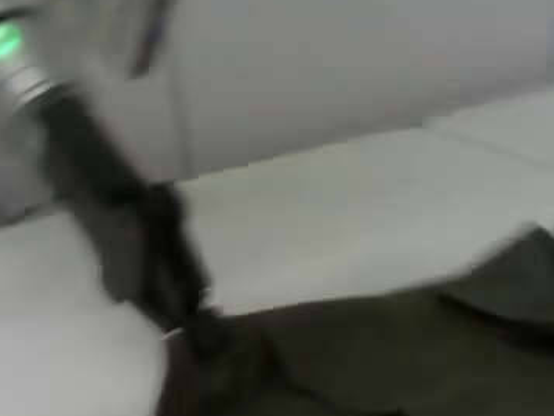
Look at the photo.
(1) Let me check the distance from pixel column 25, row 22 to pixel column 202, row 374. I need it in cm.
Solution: As the crow flies, pixel column 25, row 22 to pixel column 202, row 374 is 19.2 cm.
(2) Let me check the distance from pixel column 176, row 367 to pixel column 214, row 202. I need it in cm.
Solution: As the crow flies, pixel column 176, row 367 to pixel column 214, row 202 is 27.1 cm.
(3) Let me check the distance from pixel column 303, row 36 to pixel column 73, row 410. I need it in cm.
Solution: As the crow flies, pixel column 303, row 36 to pixel column 73, row 410 is 48.6 cm.
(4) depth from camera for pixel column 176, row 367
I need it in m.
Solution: The camera sees pixel column 176, row 367 at a depth of 0.459 m.
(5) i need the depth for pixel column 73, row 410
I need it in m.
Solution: Pixel column 73, row 410 lies at roughly 0.453 m from the camera.
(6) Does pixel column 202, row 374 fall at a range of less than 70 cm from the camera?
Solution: yep
